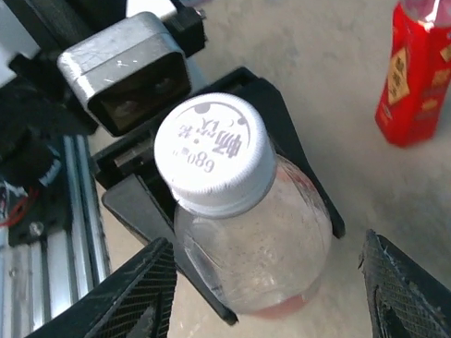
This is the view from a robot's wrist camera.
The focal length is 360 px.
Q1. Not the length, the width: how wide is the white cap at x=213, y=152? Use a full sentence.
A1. The estimated width of the white cap at x=213, y=152 is 2.8 cm.

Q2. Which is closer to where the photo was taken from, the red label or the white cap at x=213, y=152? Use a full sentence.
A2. Measured from the camera, the closer of the red label and the white cap at x=213, y=152 is the white cap.

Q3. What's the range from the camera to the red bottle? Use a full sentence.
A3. The depth of the red bottle is 29.7 cm.

